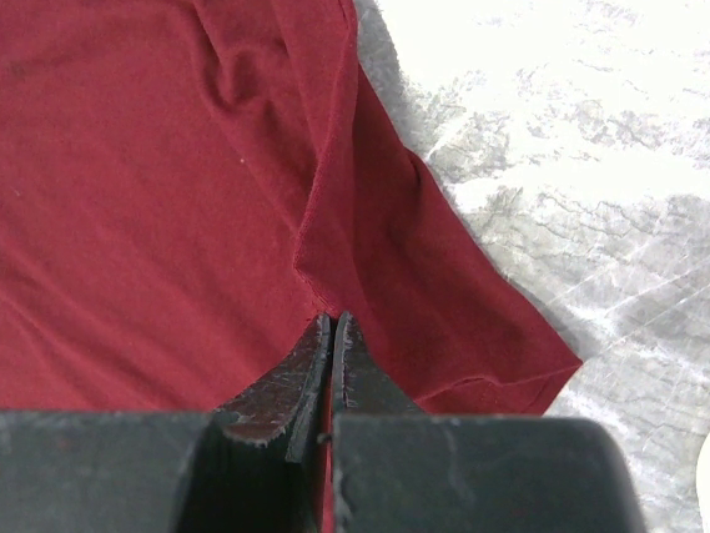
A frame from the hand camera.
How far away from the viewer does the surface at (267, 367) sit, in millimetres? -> 280 mm.
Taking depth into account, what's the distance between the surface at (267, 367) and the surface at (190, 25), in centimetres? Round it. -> 18 cm.
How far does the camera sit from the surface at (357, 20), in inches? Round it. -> 8 in.
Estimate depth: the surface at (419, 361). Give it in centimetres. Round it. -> 22 cm.
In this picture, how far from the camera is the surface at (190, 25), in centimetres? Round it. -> 23 cm.
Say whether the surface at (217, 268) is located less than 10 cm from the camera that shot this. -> No.
